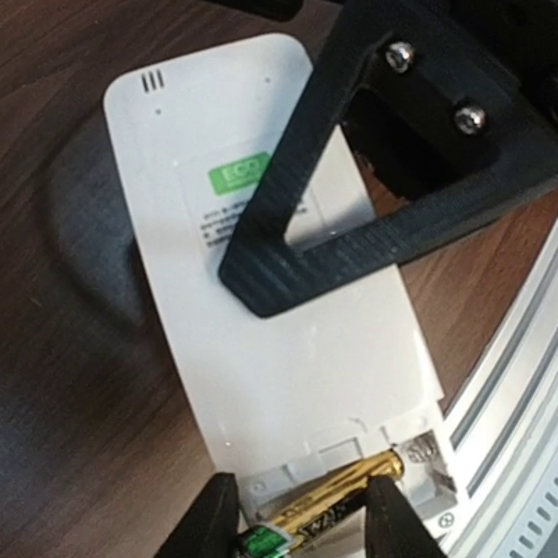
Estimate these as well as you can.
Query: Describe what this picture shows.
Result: A black gripper is at the open battery compartment of a white handheld device lying face down on a dark wooden surface, with a pale ridged object on the right.
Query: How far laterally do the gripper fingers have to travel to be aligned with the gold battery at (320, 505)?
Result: Right 4 mm.
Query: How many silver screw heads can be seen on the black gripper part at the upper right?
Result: Two
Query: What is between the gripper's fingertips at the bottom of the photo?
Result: A gold and green battery
